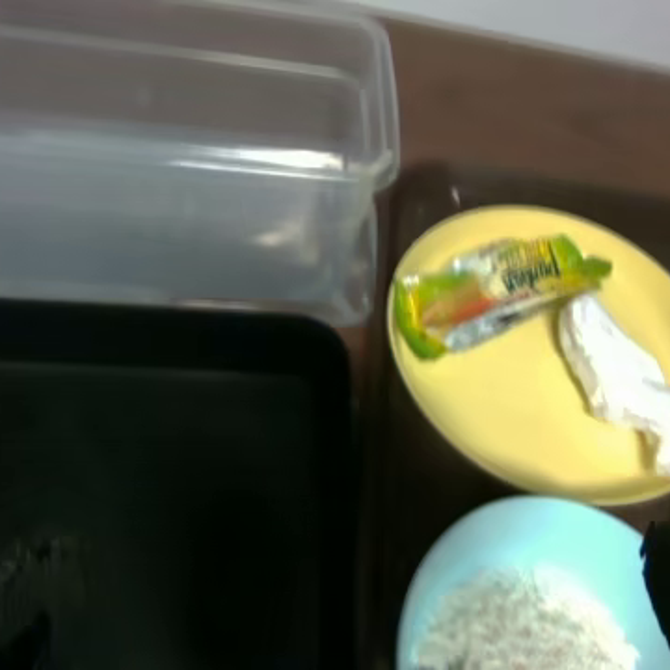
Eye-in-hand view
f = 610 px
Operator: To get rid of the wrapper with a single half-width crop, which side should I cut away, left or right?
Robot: Right
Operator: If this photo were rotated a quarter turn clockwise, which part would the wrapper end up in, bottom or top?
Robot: Bottom
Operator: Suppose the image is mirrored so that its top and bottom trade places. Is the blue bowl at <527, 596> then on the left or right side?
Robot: Right
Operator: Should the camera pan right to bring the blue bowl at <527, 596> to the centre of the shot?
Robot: Yes
